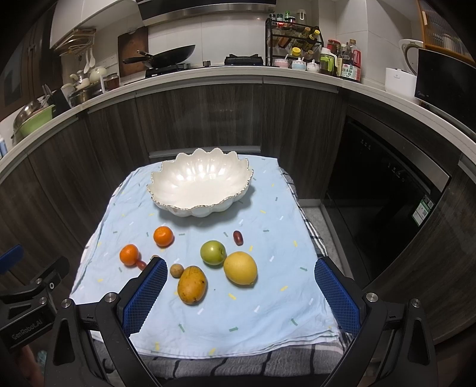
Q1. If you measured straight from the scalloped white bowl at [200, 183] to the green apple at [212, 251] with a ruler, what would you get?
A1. 27.1 cm.

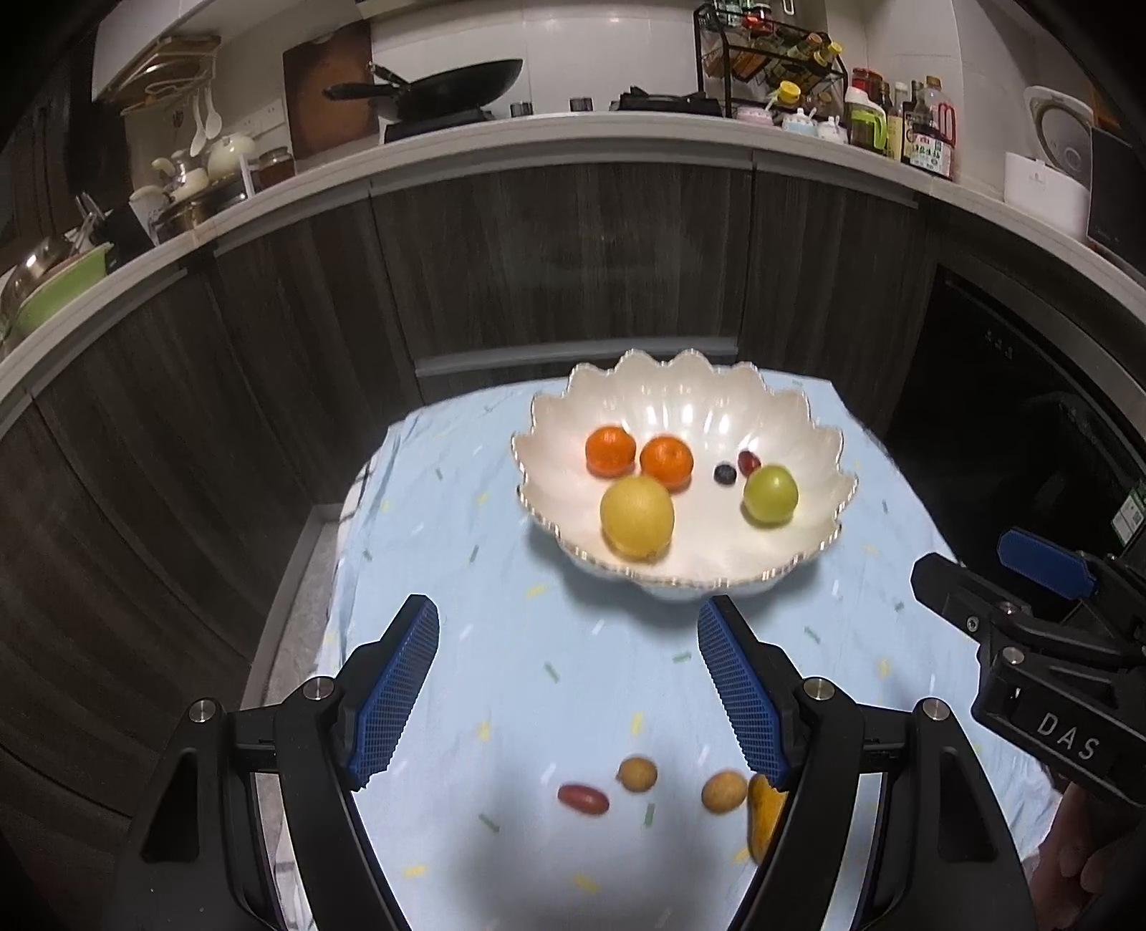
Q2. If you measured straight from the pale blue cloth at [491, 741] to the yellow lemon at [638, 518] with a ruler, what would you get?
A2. 18.0 cm.

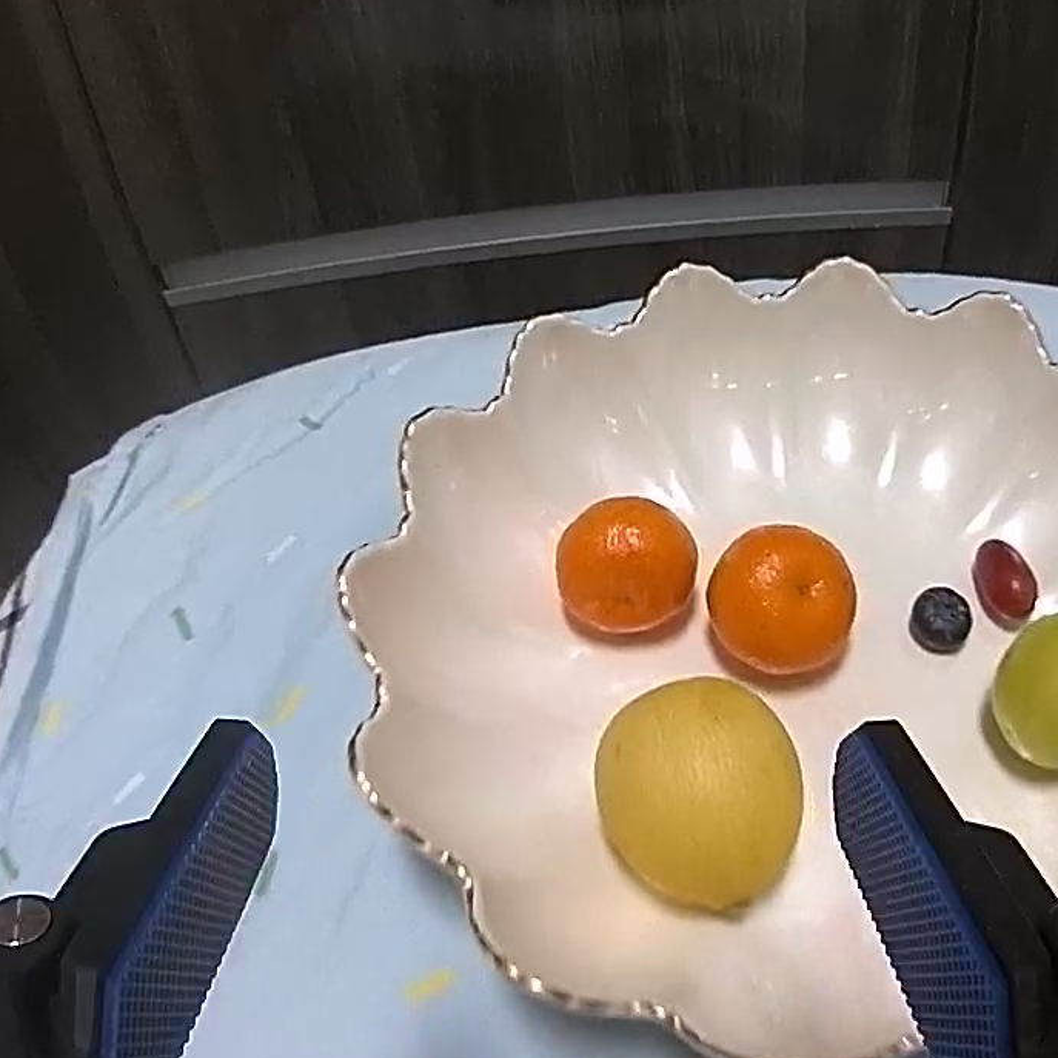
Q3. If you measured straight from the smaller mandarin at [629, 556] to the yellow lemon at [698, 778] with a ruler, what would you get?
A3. 8.4 cm.

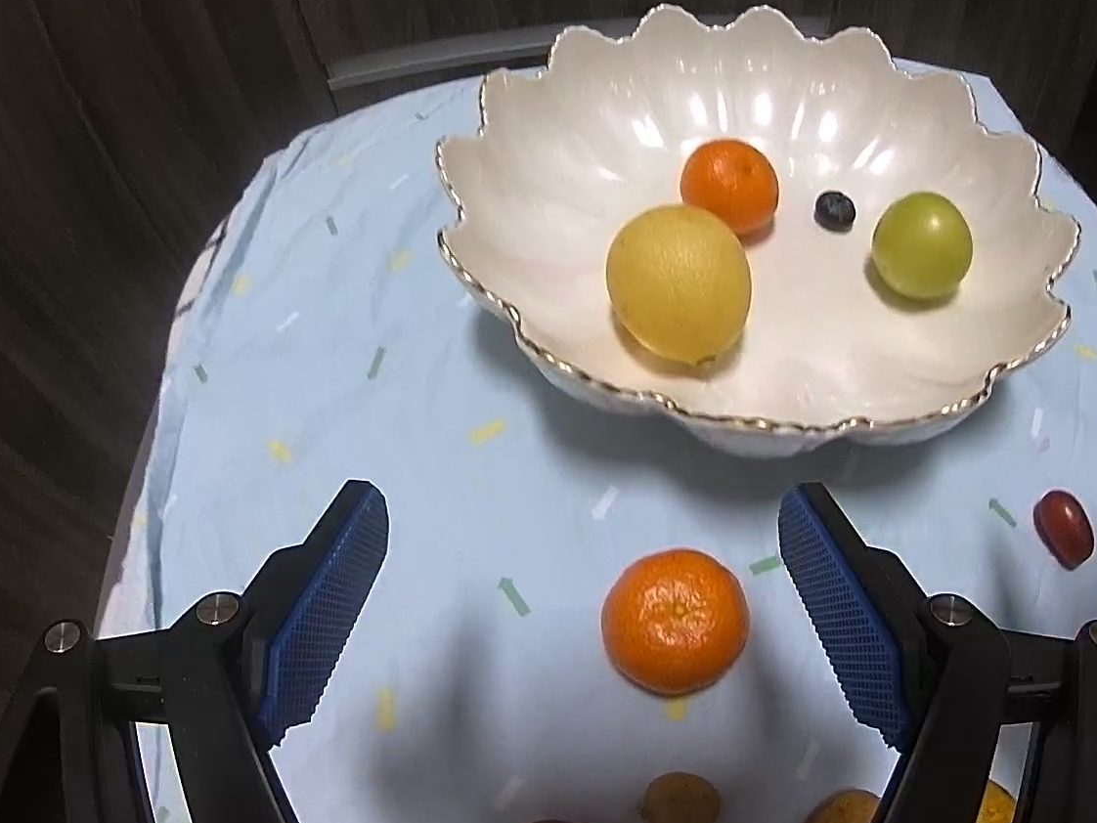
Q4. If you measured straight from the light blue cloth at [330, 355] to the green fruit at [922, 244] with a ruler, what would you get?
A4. 26.3 cm.

